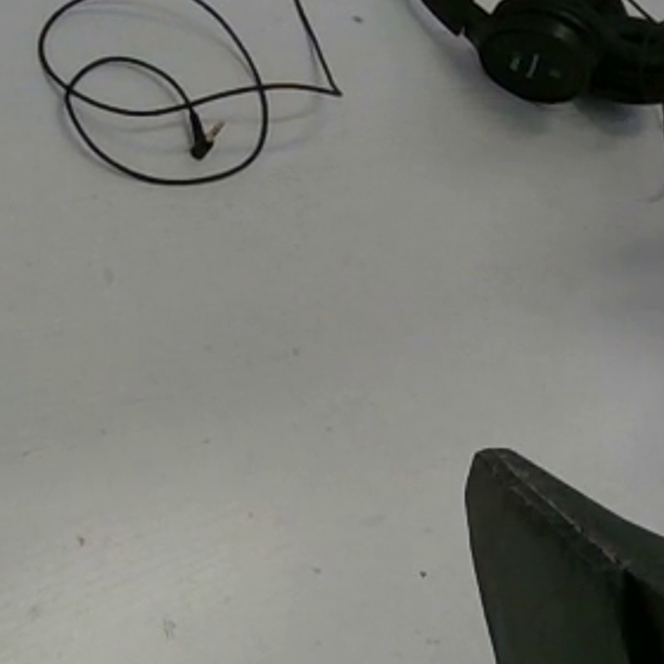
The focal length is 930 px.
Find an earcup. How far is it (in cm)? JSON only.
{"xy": [541, 34], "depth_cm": 52.6}
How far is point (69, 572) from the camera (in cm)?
33.7
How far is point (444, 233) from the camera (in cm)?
48.8
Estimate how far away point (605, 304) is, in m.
0.508
